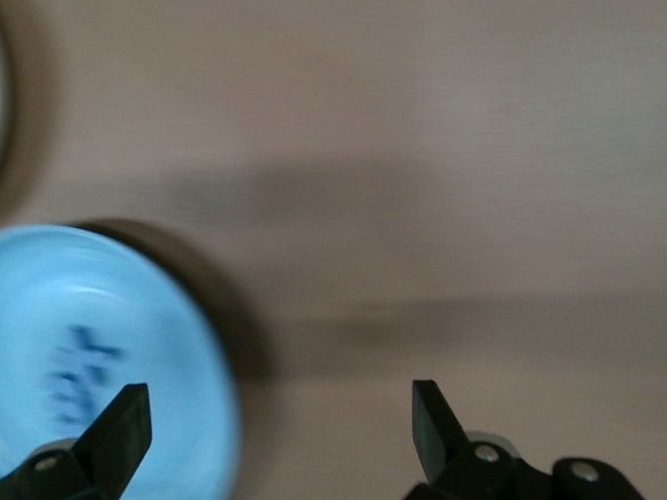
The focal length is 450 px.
Prompt: L/R offset to the blue plate at column 58, row 316 from the tips?
A) left by 5.4 inches
B) right by 5.4 inches
Response: A

Prompt: How much does the wrist need to advance for the fingertips to be even with the blue plate at column 58, row 316?
A) 6.7 inches
B) 3.9 inches
Response: B

